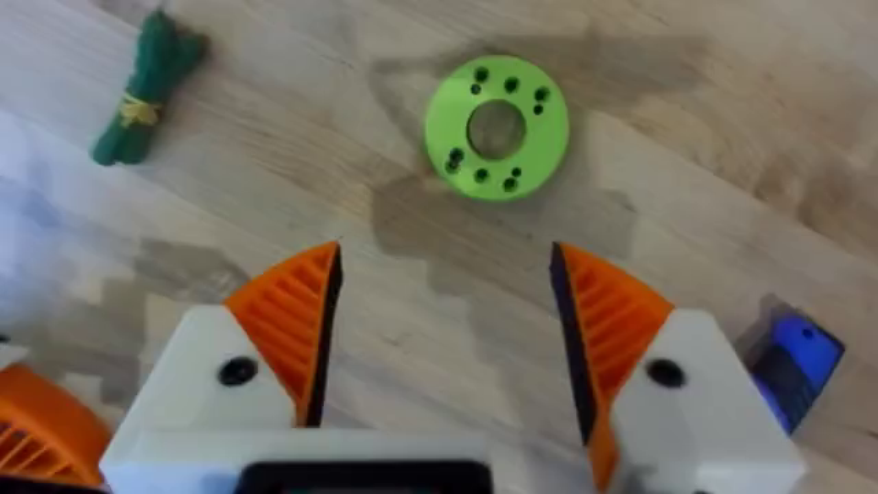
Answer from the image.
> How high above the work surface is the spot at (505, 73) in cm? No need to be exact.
2
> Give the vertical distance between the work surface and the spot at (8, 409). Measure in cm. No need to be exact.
17
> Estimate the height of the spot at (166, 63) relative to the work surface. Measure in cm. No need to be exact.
2
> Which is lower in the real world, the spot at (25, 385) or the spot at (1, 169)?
spot at (1, 169)
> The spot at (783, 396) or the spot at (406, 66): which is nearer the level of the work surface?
spot at (406, 66)
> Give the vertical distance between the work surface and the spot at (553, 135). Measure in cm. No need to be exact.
2
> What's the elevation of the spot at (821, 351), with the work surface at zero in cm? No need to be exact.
3
